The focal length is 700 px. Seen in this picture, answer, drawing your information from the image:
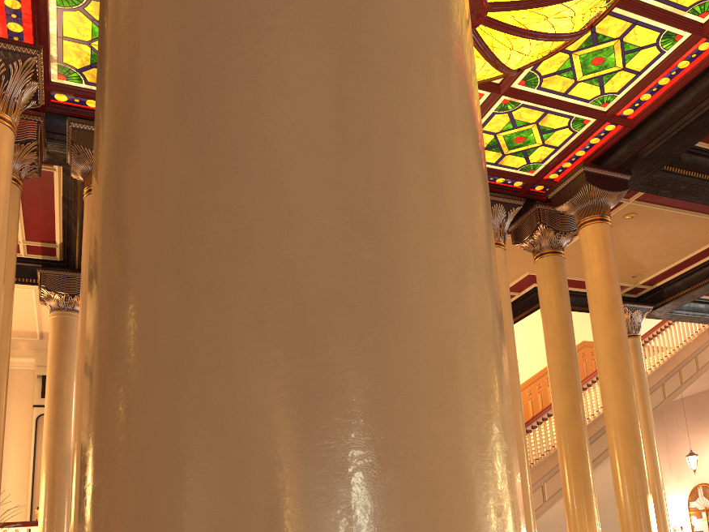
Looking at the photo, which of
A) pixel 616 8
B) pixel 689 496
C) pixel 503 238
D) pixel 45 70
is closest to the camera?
pixel 616 8

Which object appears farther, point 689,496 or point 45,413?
point 689,496

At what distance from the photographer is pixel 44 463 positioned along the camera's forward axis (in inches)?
330

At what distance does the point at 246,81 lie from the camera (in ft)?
1.75

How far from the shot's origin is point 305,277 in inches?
18.5

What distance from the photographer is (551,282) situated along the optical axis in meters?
8.01

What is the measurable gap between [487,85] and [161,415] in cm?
661

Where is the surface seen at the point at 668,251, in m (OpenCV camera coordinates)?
(4.70, -0.24, 10.36)

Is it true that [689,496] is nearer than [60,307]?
No

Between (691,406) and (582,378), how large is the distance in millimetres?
3062

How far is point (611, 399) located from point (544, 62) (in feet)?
10.6

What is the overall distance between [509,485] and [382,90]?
31 centimetres

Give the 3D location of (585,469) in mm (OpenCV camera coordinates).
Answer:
(2493, 2151, 7115)

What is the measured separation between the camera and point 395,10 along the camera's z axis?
1.93ft

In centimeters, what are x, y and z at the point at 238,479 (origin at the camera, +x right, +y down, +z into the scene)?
(-7, 13, 42)

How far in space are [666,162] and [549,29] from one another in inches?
110

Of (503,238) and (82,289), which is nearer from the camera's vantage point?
(82,289)

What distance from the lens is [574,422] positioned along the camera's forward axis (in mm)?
7322

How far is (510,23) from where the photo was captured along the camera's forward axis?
5.27 m

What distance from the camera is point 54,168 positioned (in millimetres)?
7751

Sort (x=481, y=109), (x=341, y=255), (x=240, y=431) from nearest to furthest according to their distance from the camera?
(x=240, y=431), (x=341, y=255), (x=481, y=109)

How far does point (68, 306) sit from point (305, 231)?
936 cm

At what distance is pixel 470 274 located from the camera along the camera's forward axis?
538mm
